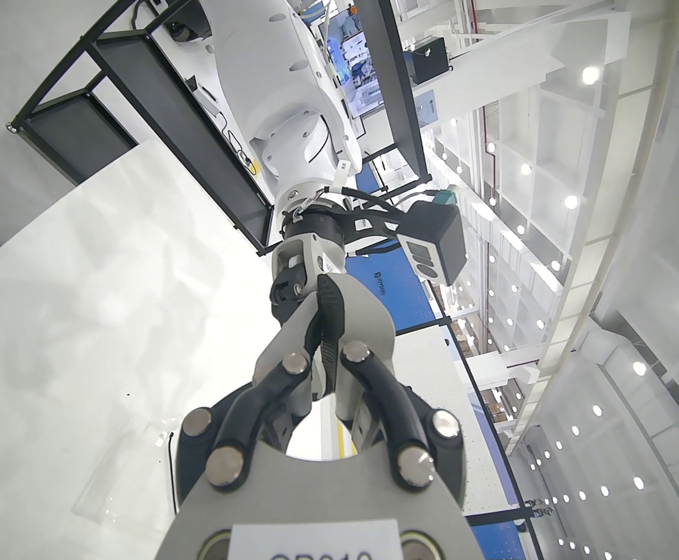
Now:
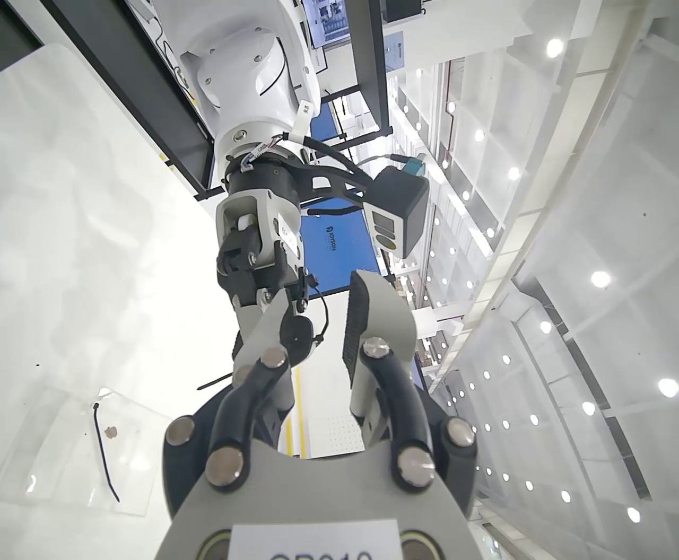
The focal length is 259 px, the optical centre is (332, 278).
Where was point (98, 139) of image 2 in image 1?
[183, 209]
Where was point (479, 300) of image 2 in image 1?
[554, 342]
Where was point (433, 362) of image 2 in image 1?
[507, 416]
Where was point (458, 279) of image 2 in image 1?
[525, 319]
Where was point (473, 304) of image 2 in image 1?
[548, 346]
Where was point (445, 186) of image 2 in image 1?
[496, 223]
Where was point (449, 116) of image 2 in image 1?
[490, 156]
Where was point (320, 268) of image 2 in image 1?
hidden
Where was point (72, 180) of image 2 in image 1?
[163, 241]
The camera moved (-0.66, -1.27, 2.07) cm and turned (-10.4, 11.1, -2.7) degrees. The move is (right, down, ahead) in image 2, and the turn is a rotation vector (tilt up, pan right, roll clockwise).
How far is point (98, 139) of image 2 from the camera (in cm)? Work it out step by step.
Same point in image 1: (183, 209)
Lens distortion: too large to triangulate
Depth ~ 31.0 cm
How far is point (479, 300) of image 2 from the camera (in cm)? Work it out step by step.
Same point in image 1: (554, 342)
Lens distortion: too large to triangulate
Depth ~ 429.8 cm
